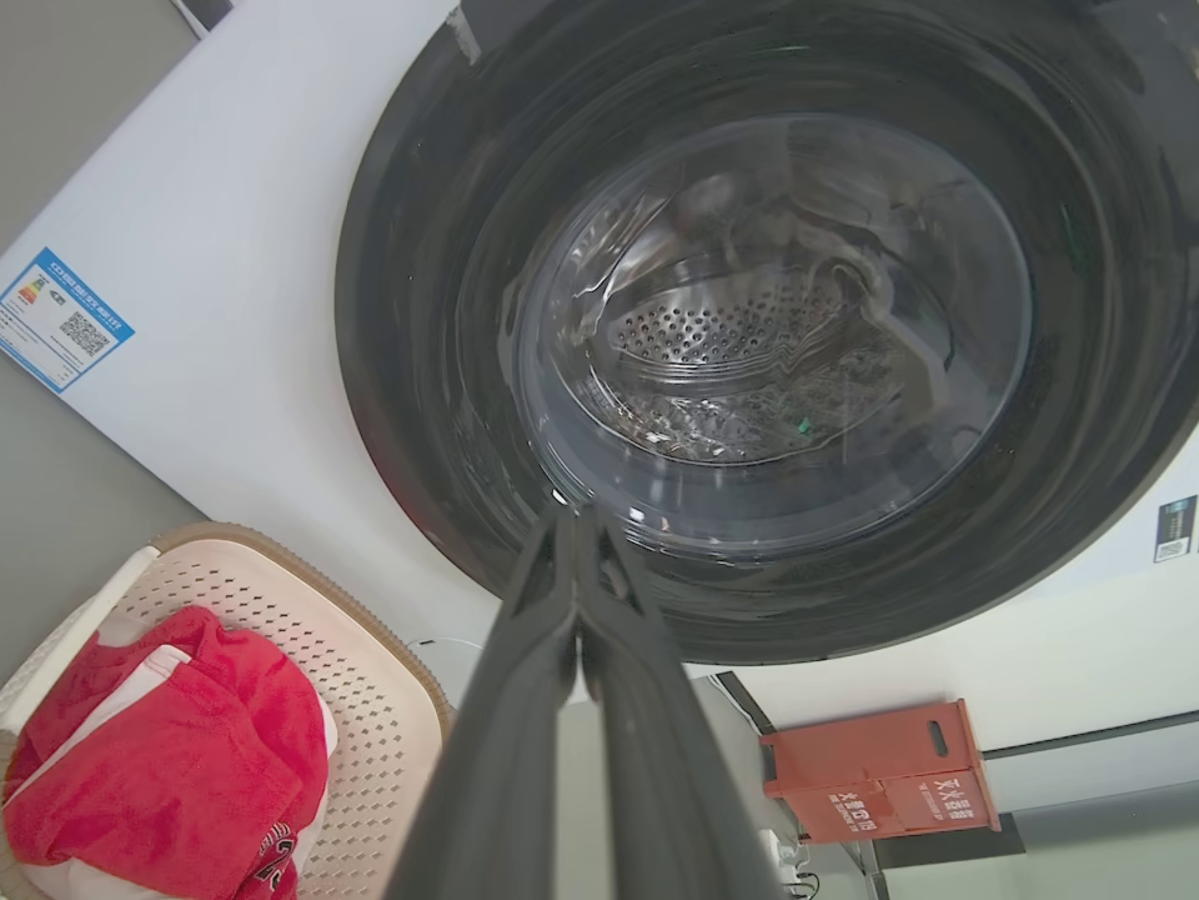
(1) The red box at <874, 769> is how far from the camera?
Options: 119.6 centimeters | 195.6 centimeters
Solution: 119.6 centimeters
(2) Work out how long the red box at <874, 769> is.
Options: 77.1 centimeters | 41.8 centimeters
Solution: 41.8 centimeters
